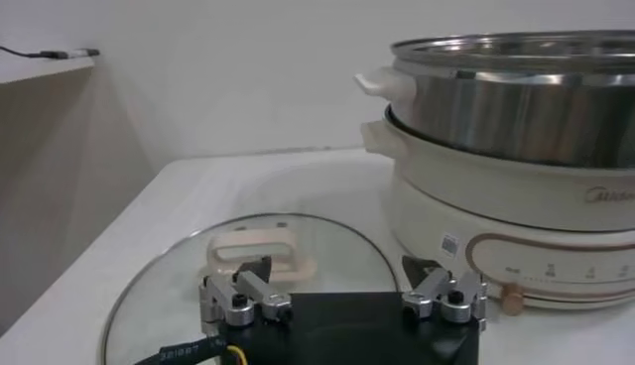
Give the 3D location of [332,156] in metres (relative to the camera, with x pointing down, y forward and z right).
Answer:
(-0.059, 0.656, 0.025)

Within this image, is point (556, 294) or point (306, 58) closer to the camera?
point (556, 294)

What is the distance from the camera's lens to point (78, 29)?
0.574 metres

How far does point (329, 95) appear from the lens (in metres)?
0.641

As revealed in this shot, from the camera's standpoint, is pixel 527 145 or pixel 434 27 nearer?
pixel 527 145

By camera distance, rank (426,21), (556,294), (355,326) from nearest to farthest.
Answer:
(355,326)
(556,294)
(426,21)

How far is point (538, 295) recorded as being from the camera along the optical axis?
27.9cm

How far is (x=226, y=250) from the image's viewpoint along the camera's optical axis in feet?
1.038

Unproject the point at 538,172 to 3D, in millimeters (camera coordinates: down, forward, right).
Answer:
(-10, 236, 159)

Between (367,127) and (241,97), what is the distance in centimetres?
34.5

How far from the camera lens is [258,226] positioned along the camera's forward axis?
431 mm

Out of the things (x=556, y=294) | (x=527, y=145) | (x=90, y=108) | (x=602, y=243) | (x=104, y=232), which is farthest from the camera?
(x=90, y=108)

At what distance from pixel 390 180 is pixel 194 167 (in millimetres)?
380

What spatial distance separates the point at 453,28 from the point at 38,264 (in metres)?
1.077

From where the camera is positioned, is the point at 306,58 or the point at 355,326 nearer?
the point at 355,326

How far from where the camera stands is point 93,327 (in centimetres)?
30.6

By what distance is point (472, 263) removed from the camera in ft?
0.977

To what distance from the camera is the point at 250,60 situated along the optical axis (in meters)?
0.606

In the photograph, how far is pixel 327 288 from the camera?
337 millimetres

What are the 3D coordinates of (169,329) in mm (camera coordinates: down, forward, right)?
(133, 299, -140)

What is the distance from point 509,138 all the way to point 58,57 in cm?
66.7

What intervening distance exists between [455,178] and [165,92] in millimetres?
570

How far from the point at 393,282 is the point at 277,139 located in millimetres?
425
